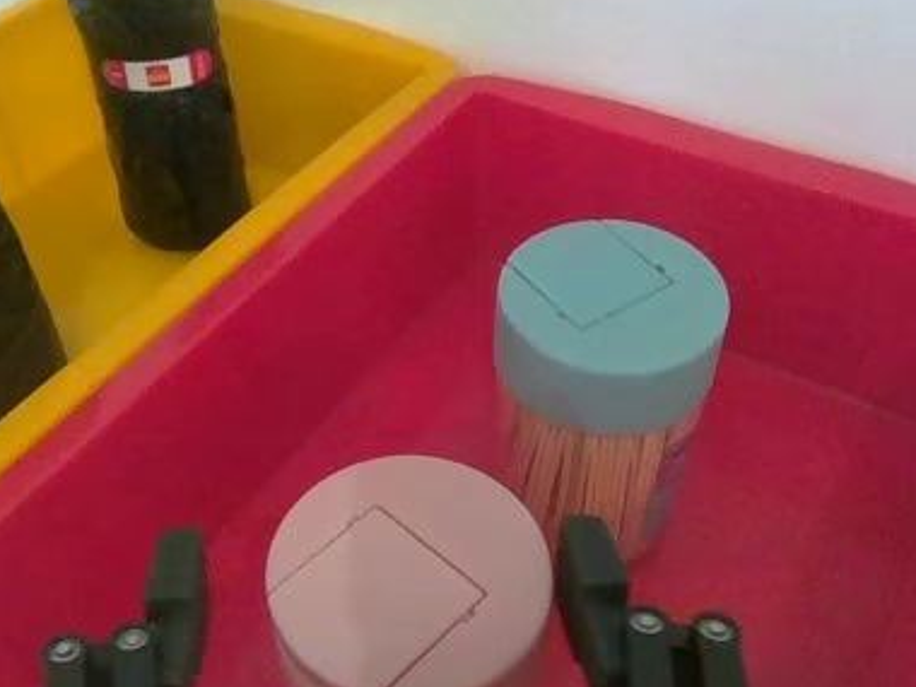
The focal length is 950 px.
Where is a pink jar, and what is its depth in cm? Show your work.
Location: (410, 601)
Edge pixels: (266, 585), (553, 585)
Size in the image = 553 - 266 = 287 px
Real size ~ 4.8 cm
Distance from the camera = focal length * real size / size in the image = 950 * 4.8 / 287 = 15.9 cm
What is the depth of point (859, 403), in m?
0.27
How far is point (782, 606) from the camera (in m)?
0.23
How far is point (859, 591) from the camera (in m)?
0.23
